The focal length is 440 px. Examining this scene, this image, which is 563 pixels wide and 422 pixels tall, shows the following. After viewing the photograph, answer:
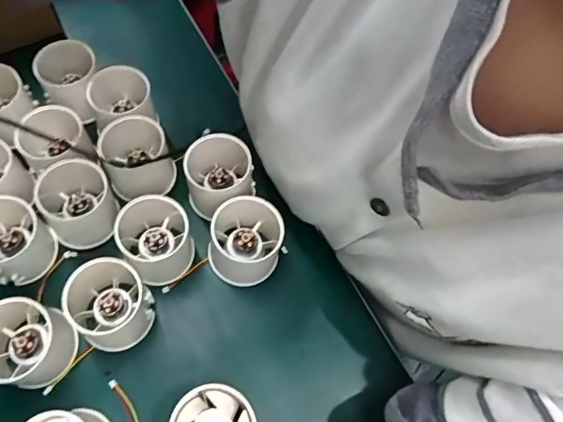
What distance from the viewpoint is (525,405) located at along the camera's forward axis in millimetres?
216

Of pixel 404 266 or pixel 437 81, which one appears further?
pixel 404 266

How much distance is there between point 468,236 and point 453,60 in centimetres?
9.0

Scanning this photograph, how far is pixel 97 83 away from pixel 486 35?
30.1 cm

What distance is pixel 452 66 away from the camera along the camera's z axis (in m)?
0.184

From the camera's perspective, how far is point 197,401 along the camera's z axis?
28.7 centimetres

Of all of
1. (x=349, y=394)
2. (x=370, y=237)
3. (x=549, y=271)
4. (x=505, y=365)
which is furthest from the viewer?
(x=349, y=394)

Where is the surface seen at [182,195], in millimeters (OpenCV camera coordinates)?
(-86, -14, 377)

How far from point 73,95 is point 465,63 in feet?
1.013

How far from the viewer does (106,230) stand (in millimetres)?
363

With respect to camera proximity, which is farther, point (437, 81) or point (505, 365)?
point (505, 365)

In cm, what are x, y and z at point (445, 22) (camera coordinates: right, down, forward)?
(6.8, -7.9, 19.4)

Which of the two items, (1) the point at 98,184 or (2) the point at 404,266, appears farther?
(1) the point at 98,184

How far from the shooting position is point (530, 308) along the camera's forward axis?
21.5cm

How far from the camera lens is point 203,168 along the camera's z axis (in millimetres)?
373

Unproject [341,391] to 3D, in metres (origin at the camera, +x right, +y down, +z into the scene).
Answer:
(0.042, 0.129, 0.326)

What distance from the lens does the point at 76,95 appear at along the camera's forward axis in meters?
0.360

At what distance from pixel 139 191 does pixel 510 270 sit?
27.5 centimetres

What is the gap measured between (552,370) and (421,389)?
0.097m

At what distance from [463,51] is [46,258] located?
1.035ft

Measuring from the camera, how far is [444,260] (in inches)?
9.61

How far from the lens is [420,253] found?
25.5cm

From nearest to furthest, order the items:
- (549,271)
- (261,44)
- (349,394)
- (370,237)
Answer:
(549,271), (261,44), (370,237), (349,394)
